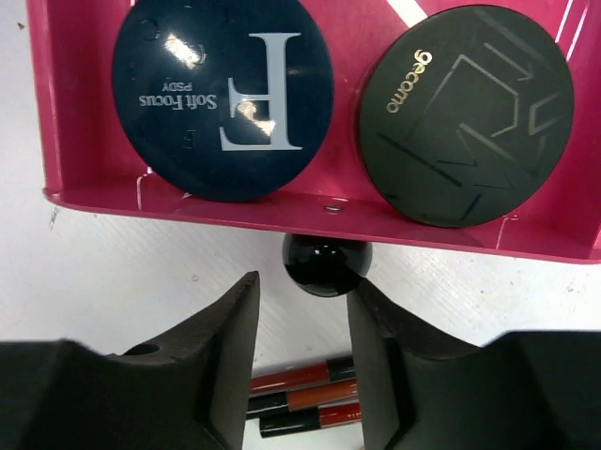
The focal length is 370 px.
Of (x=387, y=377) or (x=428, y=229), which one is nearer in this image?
(x=387, y=377)

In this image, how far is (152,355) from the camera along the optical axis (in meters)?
0.069

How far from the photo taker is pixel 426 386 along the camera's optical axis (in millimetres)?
47

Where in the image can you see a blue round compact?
(223, 98)

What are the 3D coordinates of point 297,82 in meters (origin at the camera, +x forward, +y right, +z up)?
(0.098, -0.002, 0.039)

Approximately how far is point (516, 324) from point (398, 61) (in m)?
0.211

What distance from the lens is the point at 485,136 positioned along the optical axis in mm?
108

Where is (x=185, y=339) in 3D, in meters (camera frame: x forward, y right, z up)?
(0.082, -0.027, -0.025)

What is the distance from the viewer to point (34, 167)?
229mm

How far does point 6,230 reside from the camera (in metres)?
0.230

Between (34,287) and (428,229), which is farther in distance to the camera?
(34,287)

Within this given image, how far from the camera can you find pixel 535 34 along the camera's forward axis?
10.0 cm

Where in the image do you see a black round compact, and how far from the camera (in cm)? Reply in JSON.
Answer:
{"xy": [466, 115], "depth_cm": 10.7}

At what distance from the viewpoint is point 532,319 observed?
9.53 inches

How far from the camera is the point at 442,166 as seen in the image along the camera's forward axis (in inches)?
4.37

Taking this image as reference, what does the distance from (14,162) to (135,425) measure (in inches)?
9.90

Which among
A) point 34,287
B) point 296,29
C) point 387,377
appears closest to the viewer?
point 387,377

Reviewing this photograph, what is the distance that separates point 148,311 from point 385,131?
0.634 feet

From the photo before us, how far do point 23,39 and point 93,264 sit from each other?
0.146 m
